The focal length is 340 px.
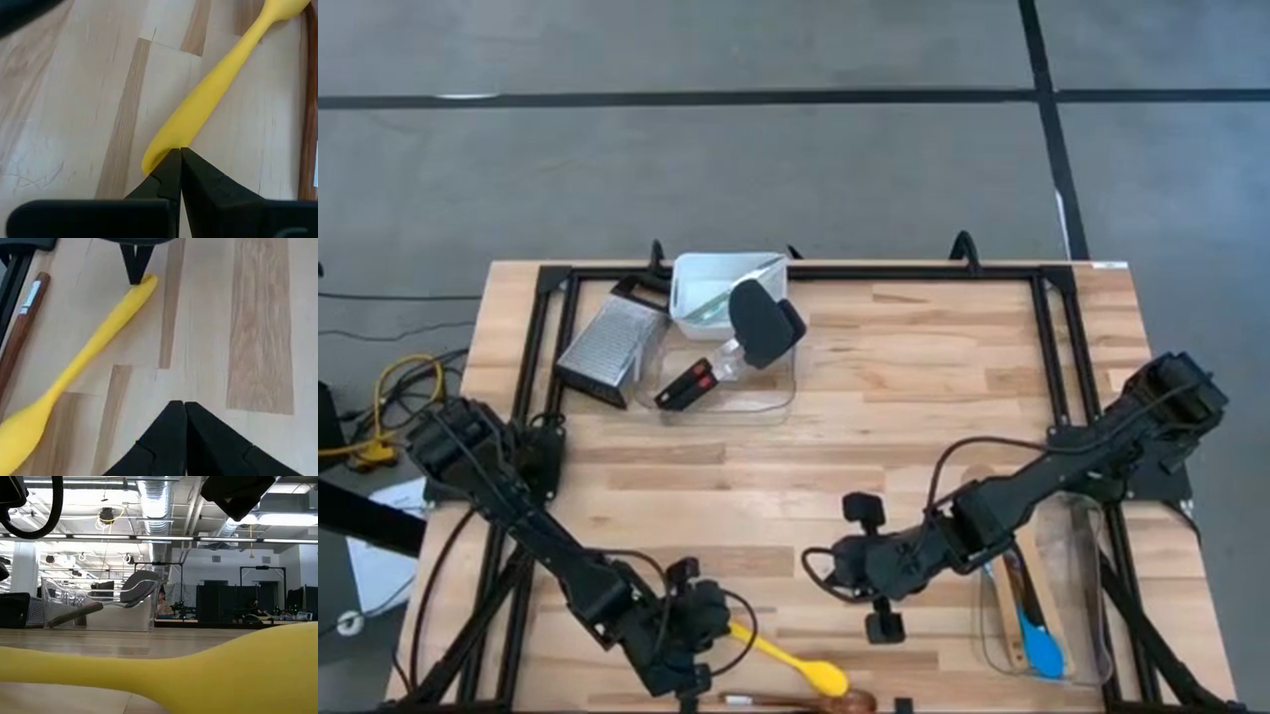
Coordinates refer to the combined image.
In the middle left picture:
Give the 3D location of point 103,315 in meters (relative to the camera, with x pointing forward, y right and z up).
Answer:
(0.286, -0.047, 0.035)

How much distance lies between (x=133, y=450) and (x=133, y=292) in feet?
0.73

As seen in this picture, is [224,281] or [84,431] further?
[224,281]

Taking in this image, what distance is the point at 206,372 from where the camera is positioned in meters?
0.26

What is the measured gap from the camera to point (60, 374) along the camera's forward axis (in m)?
0.26

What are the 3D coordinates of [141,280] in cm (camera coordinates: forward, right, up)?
(27.9, -1.5, 6.3)

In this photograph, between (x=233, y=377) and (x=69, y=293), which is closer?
(x=233, y=377)

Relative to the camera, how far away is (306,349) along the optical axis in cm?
25.8

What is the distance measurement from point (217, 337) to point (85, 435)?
124mm

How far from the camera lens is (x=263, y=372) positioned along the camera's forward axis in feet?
0.83

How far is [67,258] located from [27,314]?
2.67 inches

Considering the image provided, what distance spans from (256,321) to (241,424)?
8.4 centimetres

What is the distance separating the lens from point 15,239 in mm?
320

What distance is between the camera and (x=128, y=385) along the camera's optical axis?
0.843 feet

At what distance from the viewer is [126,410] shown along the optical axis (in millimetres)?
249

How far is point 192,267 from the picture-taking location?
0.30 meters

